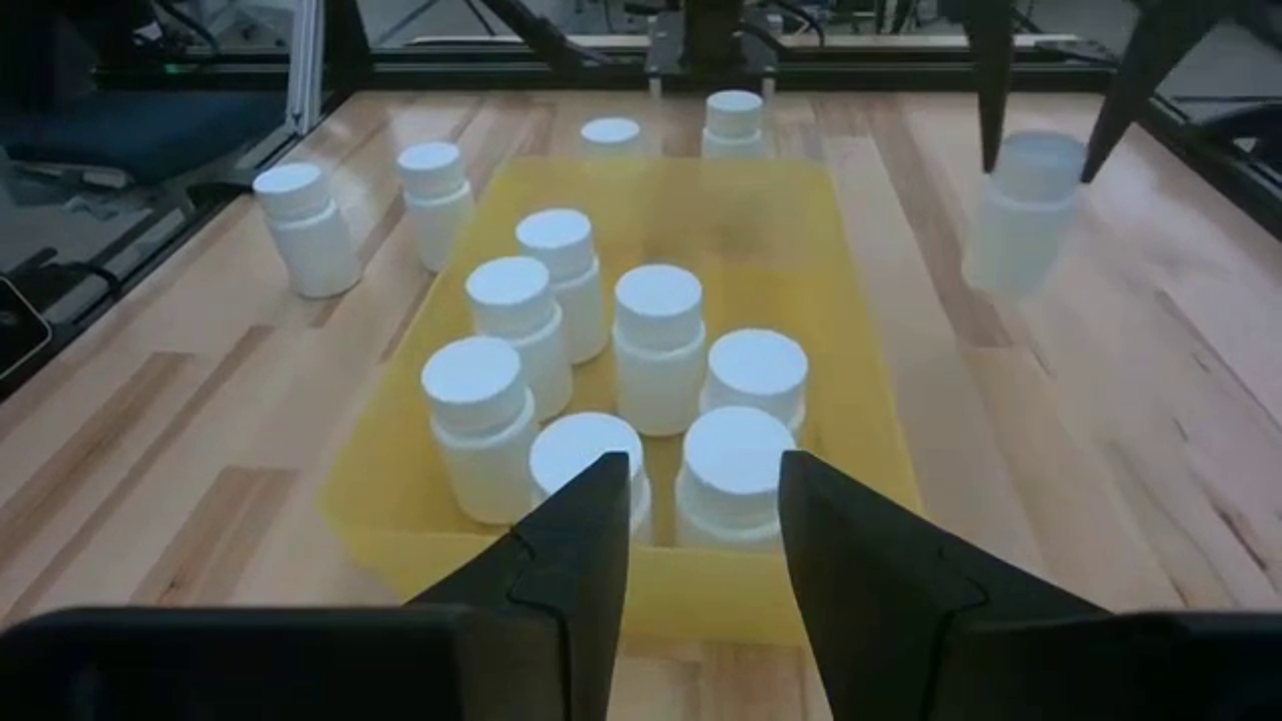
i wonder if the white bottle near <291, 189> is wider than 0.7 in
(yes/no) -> Yes.
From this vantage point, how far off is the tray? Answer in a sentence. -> The tray has a depth from the camera of 15.3 in.
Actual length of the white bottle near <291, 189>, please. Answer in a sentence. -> In the real world, the longest dimension of the white bottle near <291, 189> is about 2.9 in.
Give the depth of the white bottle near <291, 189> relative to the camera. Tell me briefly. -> The white bottle near <291, 189> sits 13.8 in from the camera.
